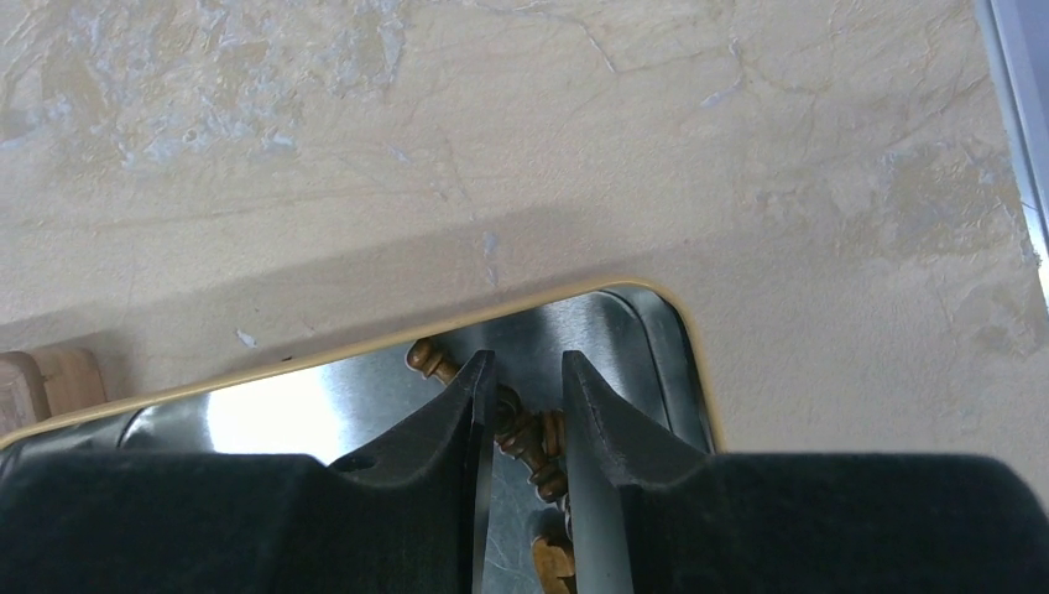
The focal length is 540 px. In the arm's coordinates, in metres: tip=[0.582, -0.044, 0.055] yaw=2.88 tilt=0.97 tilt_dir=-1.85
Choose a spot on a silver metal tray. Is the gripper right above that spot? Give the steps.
Silver metal tray: pixel (314, 411)
Spot straight below the gripper: (527, 358)
Error right in the image ~ -0.072 m
Error up in the image ~ -0.018 m
Image right, in the arm's axes = (cos(yaw), sin(yaw)) = (cos(2.88), sin(2.88)) = (-0.966, 0.259)
Image up, in the arm's axes = (-sin(yaw), cos(yaw)) = (-0.259, -0.966)
Move = error right * image right + error up * image up = -0.072 * (-0.966, 0.259) + (-0.018) * (-0.259, -0.966) = (0.074, -0.001) m
New position = tip + move = (0.582, -0.044) + (0.074, -0.001) = (0.656, -0.045) m
Length of the move = sqrt(0.074**2 + (-0.001)**2) = 0.074 m
Lined up (within 0.02 m)? 0.074 >= 0.02, so no
